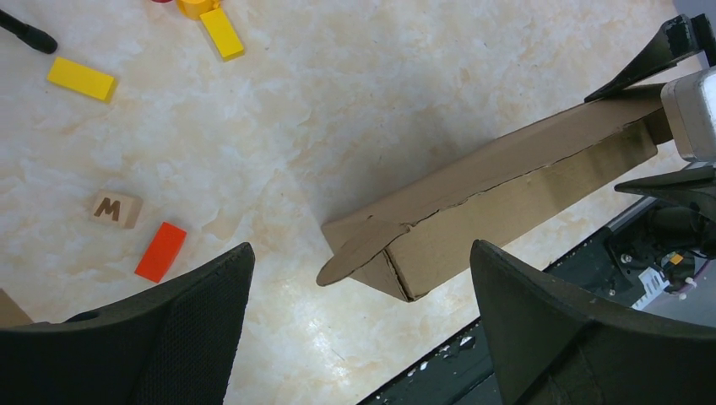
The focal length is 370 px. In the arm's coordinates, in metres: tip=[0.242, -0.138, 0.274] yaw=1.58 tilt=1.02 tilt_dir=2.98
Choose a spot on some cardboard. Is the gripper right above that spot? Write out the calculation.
Cardboard: at (396, 267)
Where the gripper would land: (301, 250)
Offset right in the picture ≈ 0.042 m
Offset up in the picture ≈ -0.011 m
Picture right, in the arm's axes = (cos(yaw), sin(yaw)) = (cos(1.58), sin(1.58)) = (-0.009, 1.000)
Picture up, in the arm's axes = (-sin(yaw), cos(yaw)) = (-1.000, -0.009)
Move = offset right * picture right + offset up * picture up = 0.042 * (-0.009, 1.000) + (-0.011) * (-1.000, -0.009) = (0.011, 0.042) m
New position = tip + move = (0.242, -0.138) + (0.011, 0.042) = (0.253, -0.096) m
Length of the move = sqrt(0.011^2 + 0.042^2) = 0.043 m
Lined up (within 0.02 m)? 0.043 >= 0.02, so no
